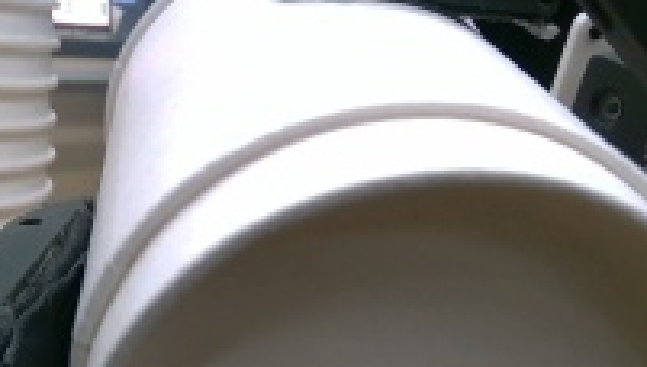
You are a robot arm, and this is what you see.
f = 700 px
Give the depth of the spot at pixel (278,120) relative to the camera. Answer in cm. 6.5 centimeters
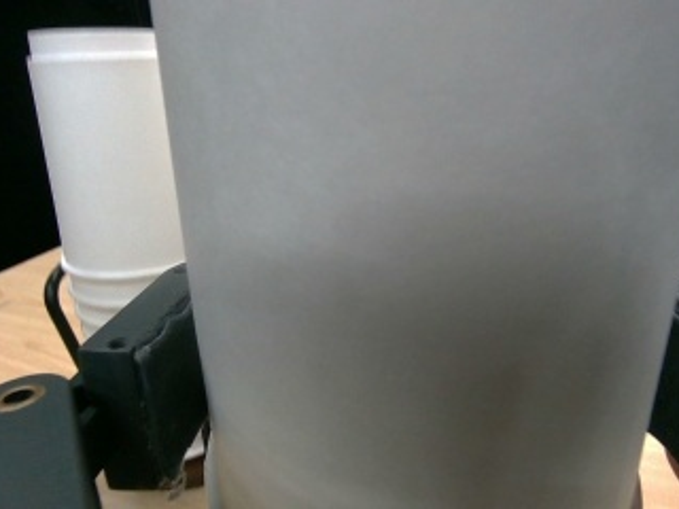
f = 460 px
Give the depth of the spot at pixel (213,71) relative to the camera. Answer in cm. 4.6 centimeters
